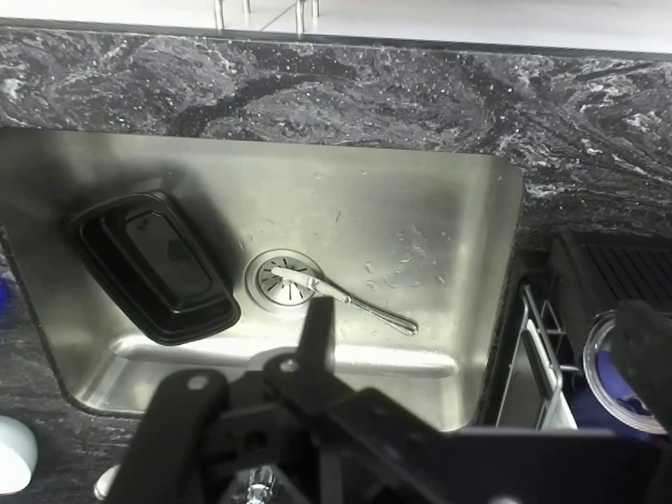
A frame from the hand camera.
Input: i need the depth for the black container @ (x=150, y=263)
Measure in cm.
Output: 70.6
